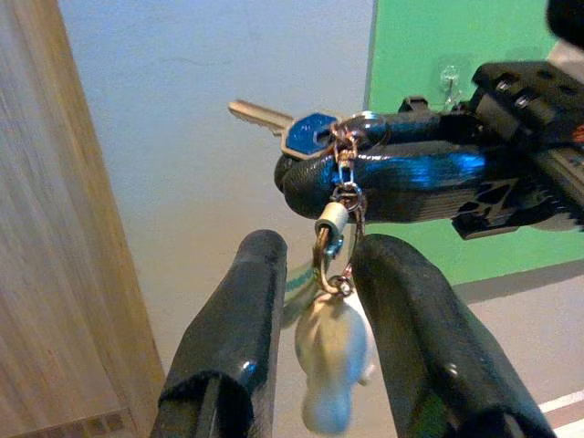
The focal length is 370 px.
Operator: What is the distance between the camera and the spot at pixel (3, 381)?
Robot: Approx. 665 millimetres
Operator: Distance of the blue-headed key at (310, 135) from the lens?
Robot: Approx. 115 millimetres
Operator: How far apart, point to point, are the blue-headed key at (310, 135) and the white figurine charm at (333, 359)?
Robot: Approx. 66 millimetres
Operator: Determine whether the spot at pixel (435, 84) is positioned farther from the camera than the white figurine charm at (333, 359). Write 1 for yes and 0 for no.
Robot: 1
